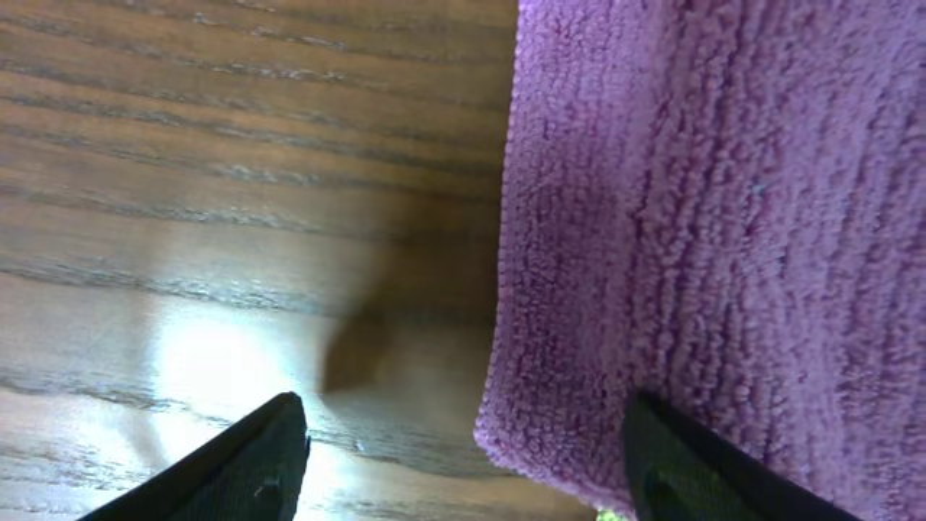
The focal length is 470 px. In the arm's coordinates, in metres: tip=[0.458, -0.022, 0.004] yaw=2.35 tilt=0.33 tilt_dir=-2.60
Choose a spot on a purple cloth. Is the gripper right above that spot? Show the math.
Purple cloth: pixel (712, 261)
Where the gripper would land: (453, 405)
Gap right in the picture ≈ 0.046 m
Gap up in the picture ≈ 0.036 m
Picture right, in the arm's axes = (cos(yaw), sin(yaw)) = (cos(2.35), sin(2.35)) = (-0.703, 0.711)
Picture up, in the arm's axes = (-sin(yaw), cos(yaw)) = (-0.711, -0.703)
Move = gap right × picture right + gap up × picture up = 0.046 × (-0.703, 0.711) + 0.036 × (-0.711, -0.703) = (-0.058, 0.007) m
Target = tip + move = (0.458, -0.022) + (-0.058, 0.007) = (0.400, -0.015) m
Length of the move = √((-0.058)² + 0.007²) = 0.058 m
Lined up (within 0.02 m)? 0.058 ≥ 0.02, so no
